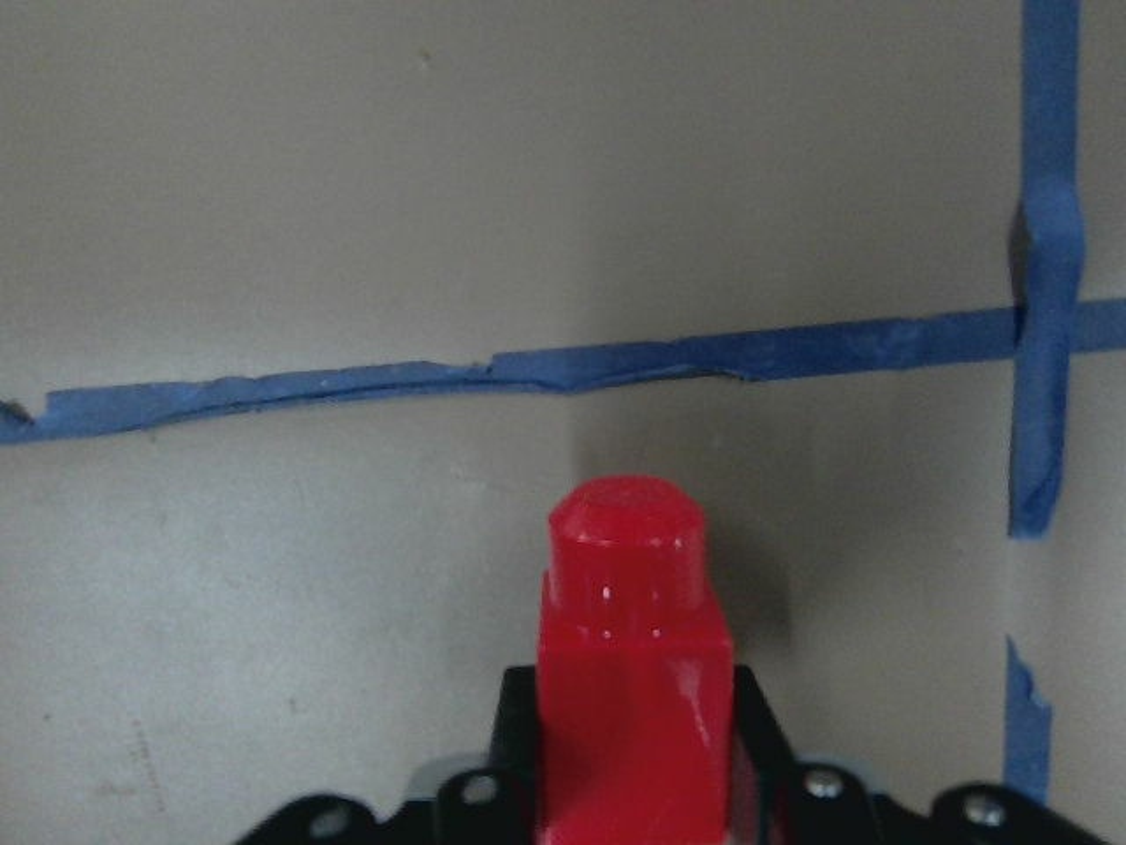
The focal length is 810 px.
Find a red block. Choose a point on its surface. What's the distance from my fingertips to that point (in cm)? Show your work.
Where the fingertips would meet: pixel (628, 723), depth: about 16.0 cm
Red block: pixel (636, 641), depth: about 13.3 cm
Ahead = object depth - fingertip depth = 13.3 - 16.0 = -2.7 cm
Right of the fingertips: about -0.1 cm
Down from the fingertips: about -2.3 cm
Distance = sqrt(ahead^2 + right^2 + down^2) = sqrt((-2.7)^2 + (-0.1)^2 + (-2.3)^2) = 3.5 cm
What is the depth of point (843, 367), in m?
0.158
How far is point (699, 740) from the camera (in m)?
0.132
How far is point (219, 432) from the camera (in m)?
0.162
